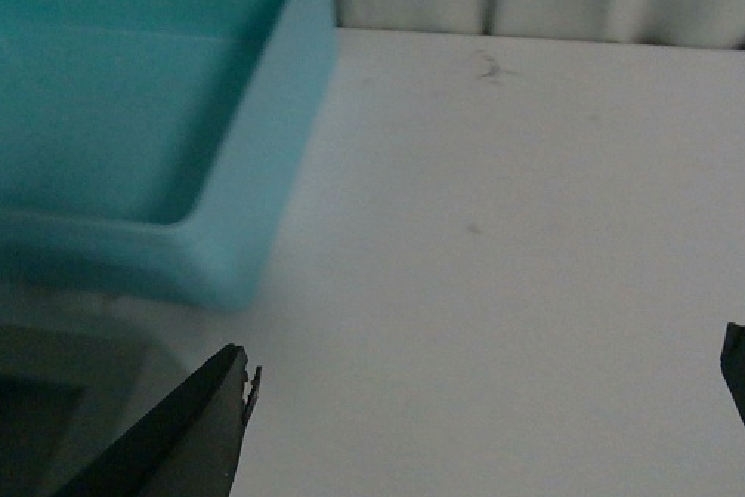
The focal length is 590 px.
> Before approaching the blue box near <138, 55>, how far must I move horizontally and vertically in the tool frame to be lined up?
It's 22.4 centimeters left and 5.0 centimeters down.
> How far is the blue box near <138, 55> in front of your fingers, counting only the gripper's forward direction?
It's 38.1 centimeters.
